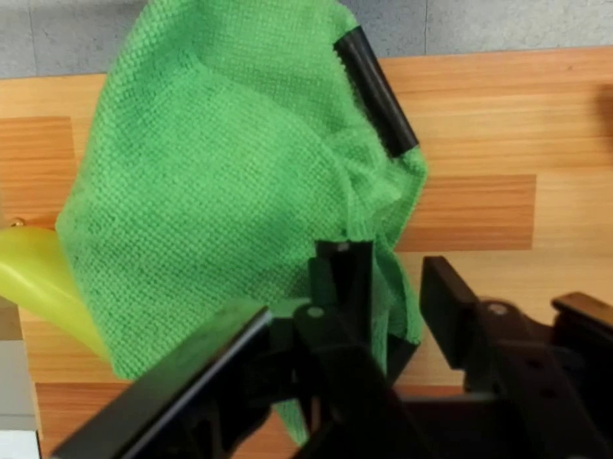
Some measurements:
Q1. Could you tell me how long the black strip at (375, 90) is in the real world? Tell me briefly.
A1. Looks like 5cm.

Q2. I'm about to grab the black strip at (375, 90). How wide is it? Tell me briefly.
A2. About 1cm across.

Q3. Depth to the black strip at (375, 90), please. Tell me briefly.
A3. I'd estimate 17cm.

